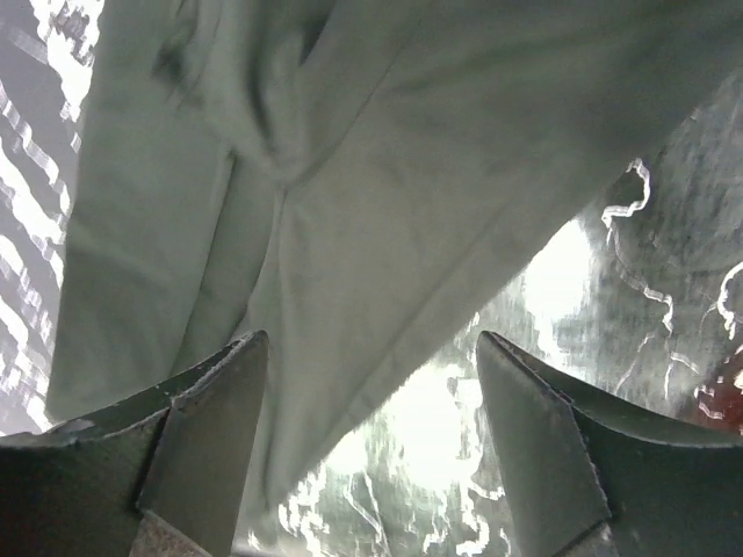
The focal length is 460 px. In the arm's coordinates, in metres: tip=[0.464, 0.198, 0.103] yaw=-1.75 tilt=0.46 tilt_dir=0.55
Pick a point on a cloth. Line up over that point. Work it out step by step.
Cloth: at (329, 174)
Where the gripper would land: (430, 232)
Gap right in the picture ≈ -0.051 m
Gap up in the picture ≈ 0.025 m
Picture right, in the arm's axes = (cos(yaw), sin(yaw)) = (cos(-1.75), sin(-1.75)) = (-0.178, -0.984)
Picture up, in the arm's axes = (-sin(yaw), cos(yaw)) = (0.984, -0.178)
Move = gap right × picture right + gap up × picture up = -0.051 × (-0.178, -0.984) + 0.025 × (0.984, -0.178) = (0.034, 0.046) m
New position = tip + move = (0.464, 0.198) + (0.034, 0.046) = (0.498, 0.244) m
Length of the move = √(0.034² + 0.046²) = 0.057 m
Already lined up (within 0.02 m)? 0.057 ≥ 0.02, so no
